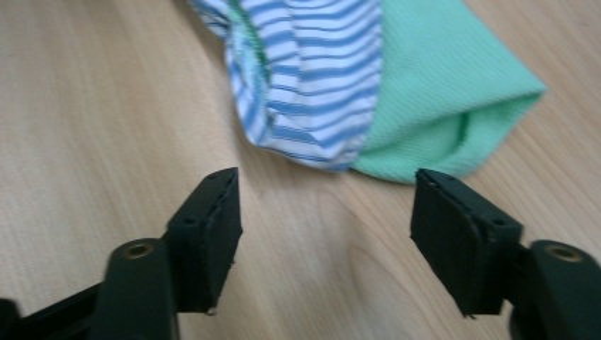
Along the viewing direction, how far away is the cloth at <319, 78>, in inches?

Around 5.0 in

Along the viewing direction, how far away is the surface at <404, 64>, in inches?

Around 5.7 in

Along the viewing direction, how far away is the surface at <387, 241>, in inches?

Around 5.4 in

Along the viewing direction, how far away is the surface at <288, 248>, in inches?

Around 5.1 in

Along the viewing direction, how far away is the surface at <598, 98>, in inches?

Around 7.1 in

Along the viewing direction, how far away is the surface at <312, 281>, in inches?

Around 5.0 in

